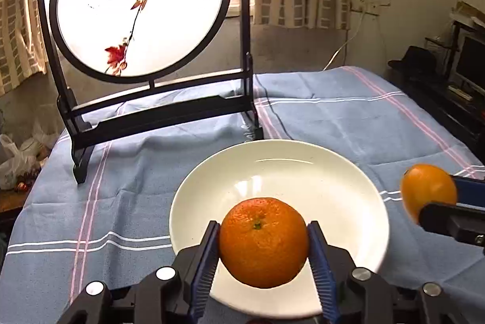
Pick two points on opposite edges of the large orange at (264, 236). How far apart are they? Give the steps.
Real span ≈ 4.2 cm
Edge pixels: (264, 197), (264, 288)
Span in the image = 288 − 197 = 91 px
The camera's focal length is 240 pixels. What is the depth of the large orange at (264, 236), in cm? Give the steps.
Depth = focal length × real span ÷ span in the image = 240 × 4.2 ÷ 91 = 11.1 cm
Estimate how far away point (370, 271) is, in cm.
7.1
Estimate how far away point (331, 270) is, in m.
0.077
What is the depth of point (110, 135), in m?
0.391
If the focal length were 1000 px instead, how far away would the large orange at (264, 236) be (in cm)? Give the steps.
Depth = focal length × real span ÷ span in the image = 1000 × 4.2 ÷ 91 = 46.2 cm
